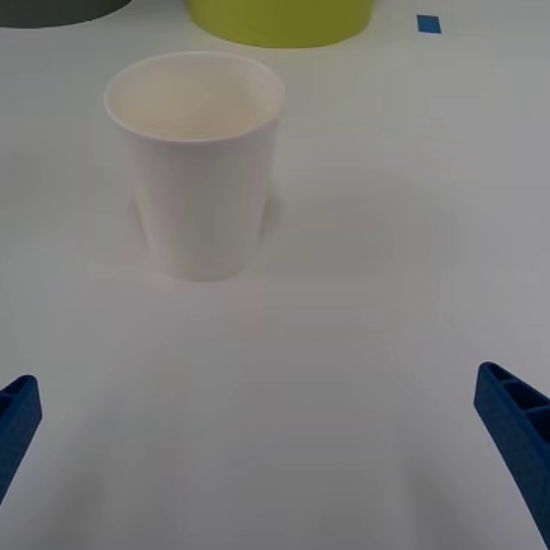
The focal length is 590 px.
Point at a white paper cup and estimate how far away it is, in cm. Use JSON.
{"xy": [201, 148], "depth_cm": 20.7}
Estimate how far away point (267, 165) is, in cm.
24.3
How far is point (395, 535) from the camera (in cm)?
18.6
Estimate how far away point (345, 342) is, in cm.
24.3
